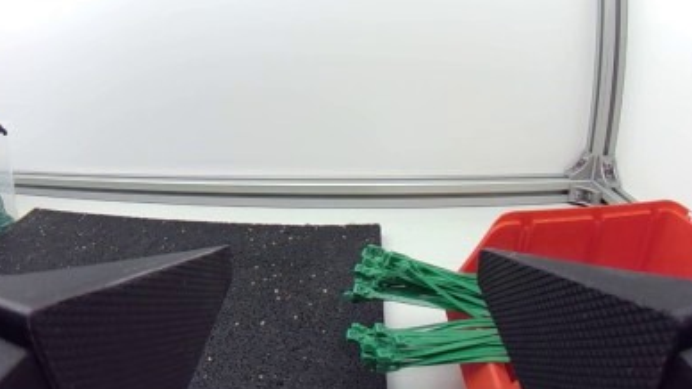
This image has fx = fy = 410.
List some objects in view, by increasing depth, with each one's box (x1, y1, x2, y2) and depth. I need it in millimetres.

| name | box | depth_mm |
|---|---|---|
| green zip tie bundle | [346, 318, 510, 373] | 238 |
| green zip tie bundle | [344, 244, 489, 318] | 295 |

